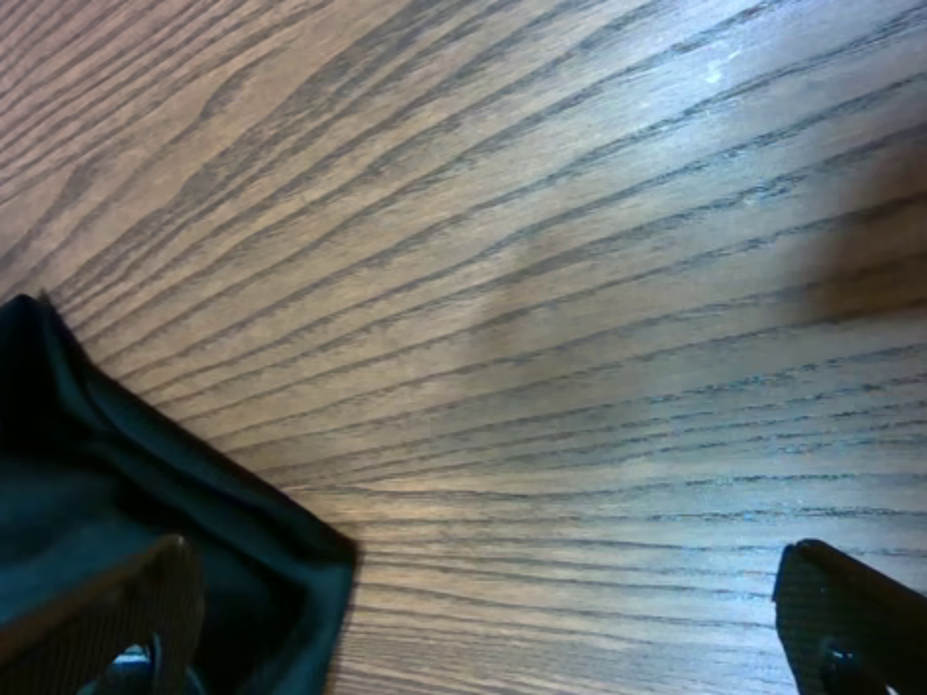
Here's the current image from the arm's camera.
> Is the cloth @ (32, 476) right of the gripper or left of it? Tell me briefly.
To reach the cloth @ (32, 476), the hand has to go left.
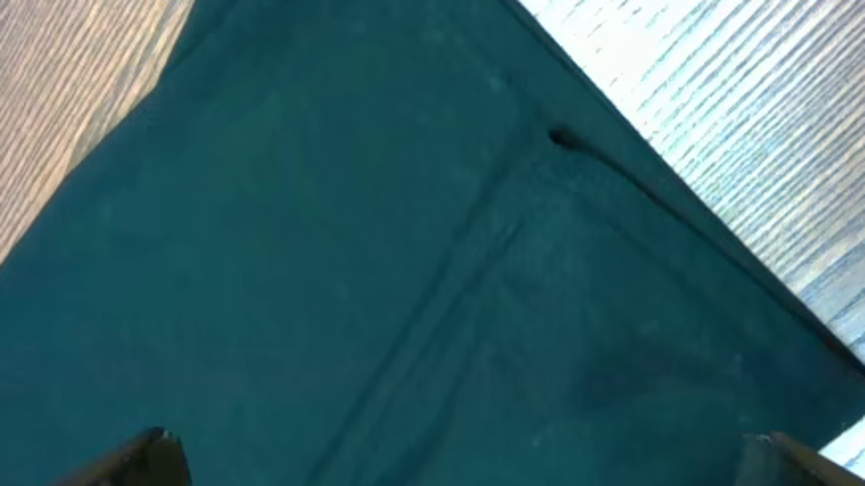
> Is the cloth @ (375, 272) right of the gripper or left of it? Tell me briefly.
To reach the cloth @ (375, 272), the hand has to go left.
